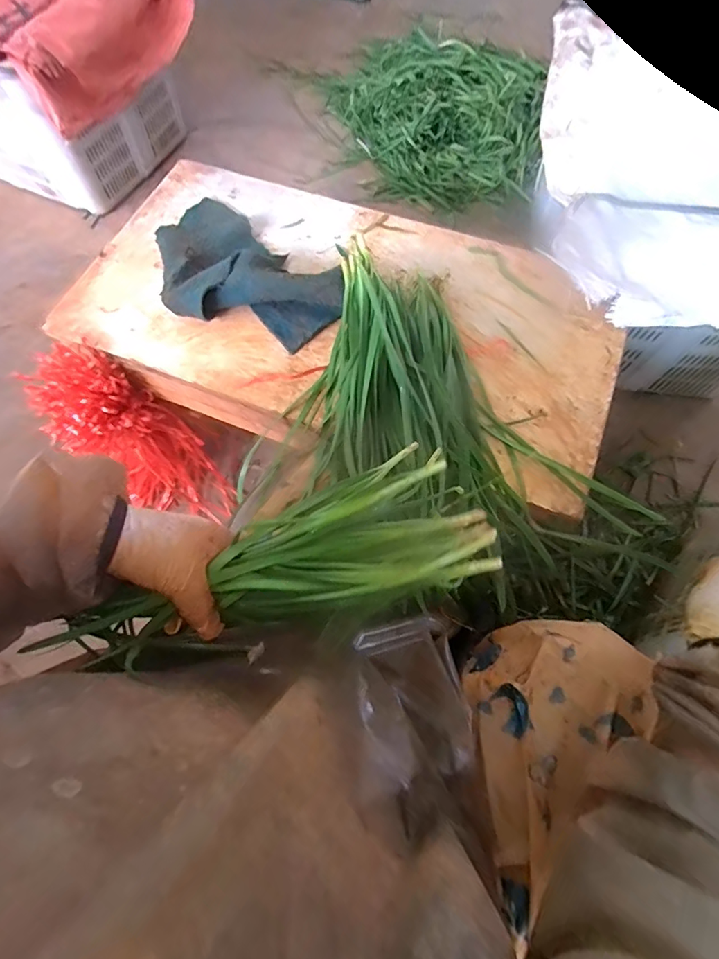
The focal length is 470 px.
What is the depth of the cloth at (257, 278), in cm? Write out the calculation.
Opposite edges: (155, 241), (342, 304)
Physical span ≈ 28.0 cm
Span in the image = √((342 - 155)² + (304 - 241)²) = 197 px
Depth = focal length · physical span / span in the image = 470 · 28.0 / 197 = 66.8 cm
